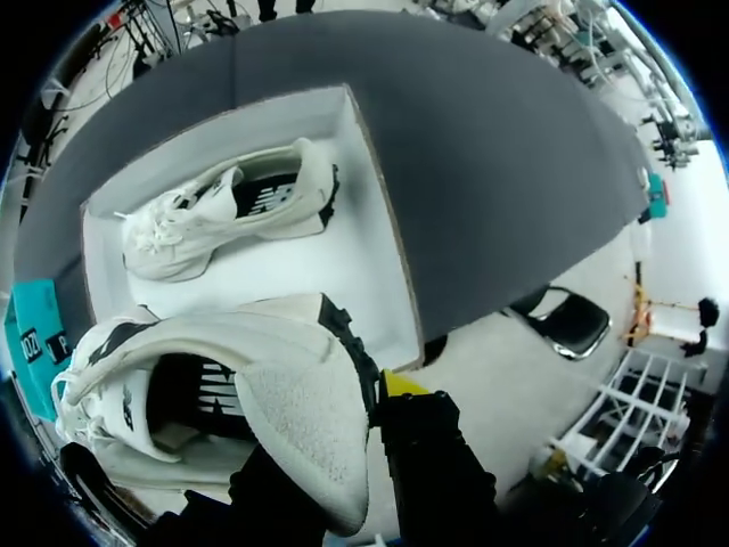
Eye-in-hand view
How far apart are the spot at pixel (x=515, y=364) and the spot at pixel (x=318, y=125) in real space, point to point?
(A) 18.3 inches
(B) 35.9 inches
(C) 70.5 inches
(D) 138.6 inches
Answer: C
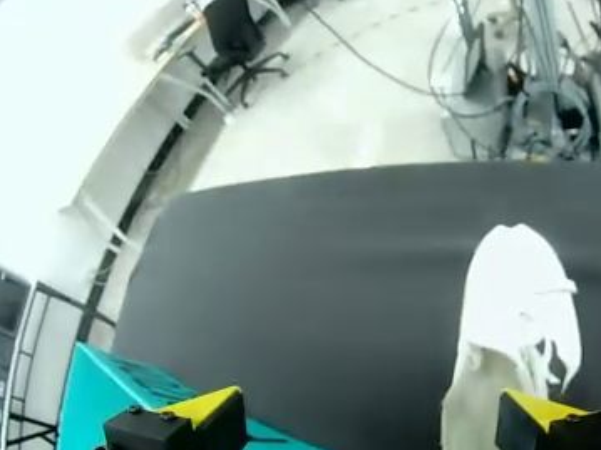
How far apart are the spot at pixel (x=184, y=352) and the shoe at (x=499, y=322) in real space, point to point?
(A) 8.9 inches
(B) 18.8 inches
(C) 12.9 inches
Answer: B
